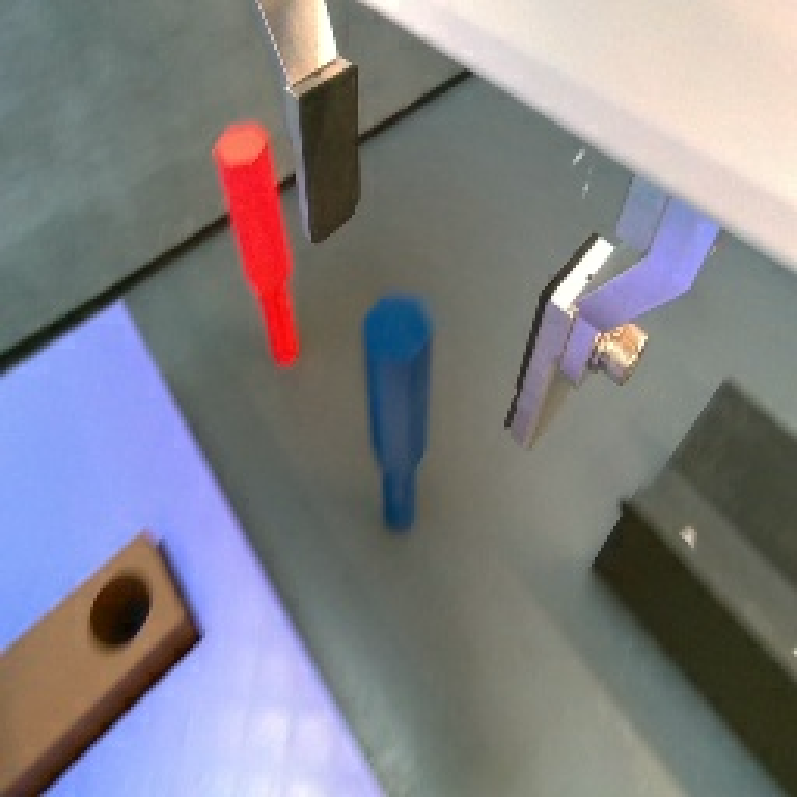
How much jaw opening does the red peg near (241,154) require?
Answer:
2.0 centimeters
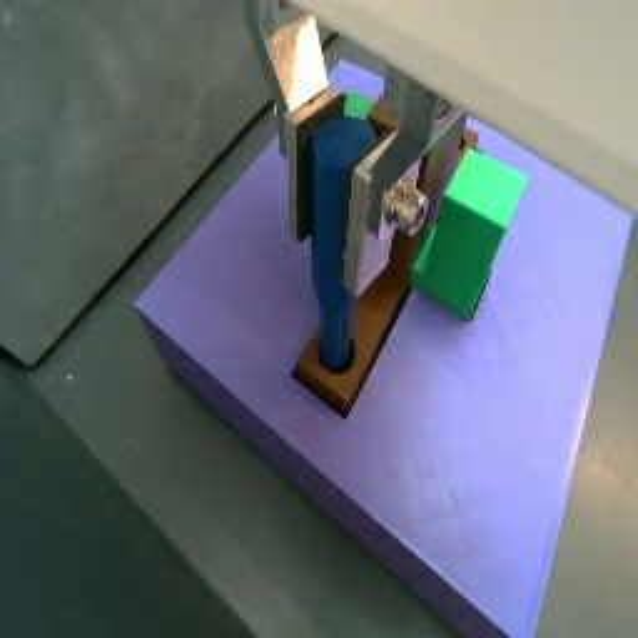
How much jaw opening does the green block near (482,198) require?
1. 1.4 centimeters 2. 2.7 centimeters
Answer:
2. 2.7 centimeters
